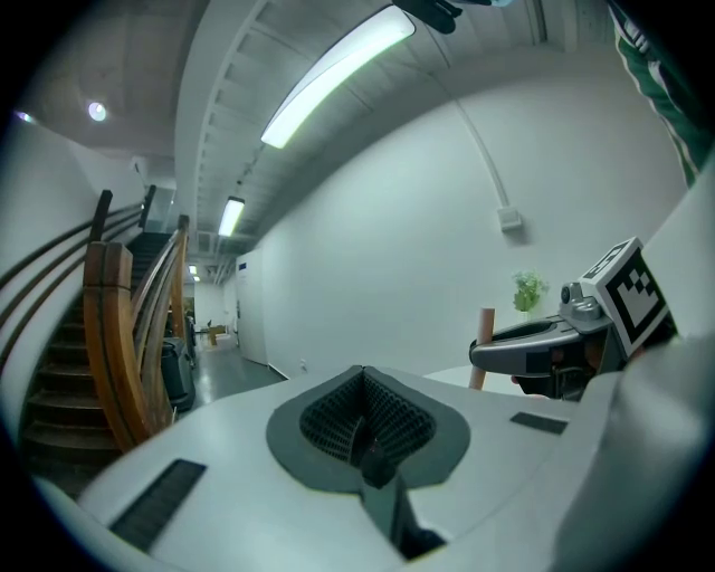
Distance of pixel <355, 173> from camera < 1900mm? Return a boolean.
true
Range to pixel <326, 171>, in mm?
About 1409mm from the camera.
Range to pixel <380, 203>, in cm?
Estimated at 101.7cm.
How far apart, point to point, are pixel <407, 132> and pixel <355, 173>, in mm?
Close to 474mm.
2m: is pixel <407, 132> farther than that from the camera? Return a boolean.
false
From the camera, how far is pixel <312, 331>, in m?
Its depth is about 1.511m.
